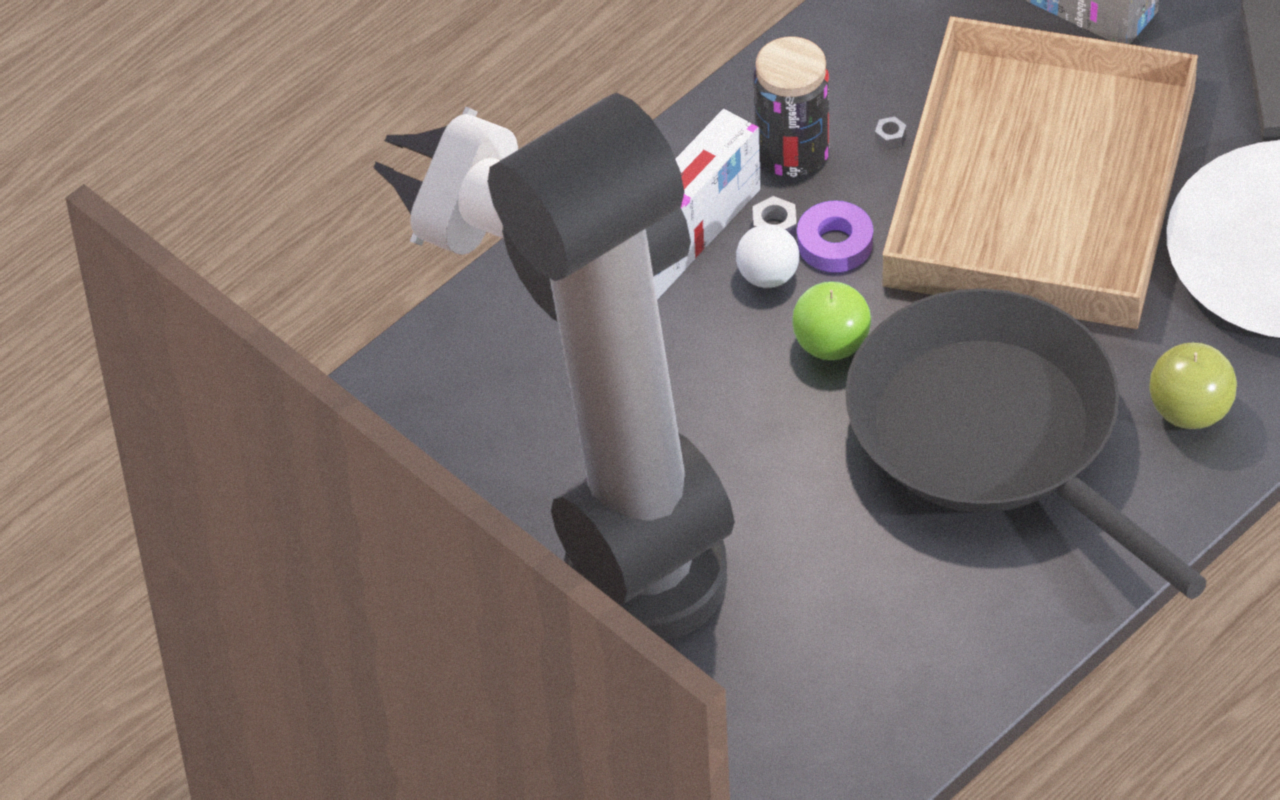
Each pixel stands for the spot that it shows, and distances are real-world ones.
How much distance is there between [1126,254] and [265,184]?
1.361 m

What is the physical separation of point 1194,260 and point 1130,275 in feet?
0.194

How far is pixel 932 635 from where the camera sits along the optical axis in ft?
13.011

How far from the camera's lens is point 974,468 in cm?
406.9

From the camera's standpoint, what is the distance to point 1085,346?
4.108m

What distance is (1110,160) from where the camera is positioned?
4284 mm

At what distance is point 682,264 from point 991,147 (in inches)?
12.57

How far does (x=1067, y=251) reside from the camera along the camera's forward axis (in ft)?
13.841

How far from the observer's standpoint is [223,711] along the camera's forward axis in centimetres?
421.4

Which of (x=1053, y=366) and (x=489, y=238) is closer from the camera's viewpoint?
(x=1053, y=366)

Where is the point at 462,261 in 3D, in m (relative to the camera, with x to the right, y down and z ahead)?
(-0.198, -0.155, 5.175)

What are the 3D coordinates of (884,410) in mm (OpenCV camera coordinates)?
(217, 9, 4113)

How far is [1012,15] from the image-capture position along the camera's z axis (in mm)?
4404

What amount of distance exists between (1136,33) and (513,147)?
2.424 ft

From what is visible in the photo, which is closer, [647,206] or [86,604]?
[647,206]

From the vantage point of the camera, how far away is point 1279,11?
14.314 feet
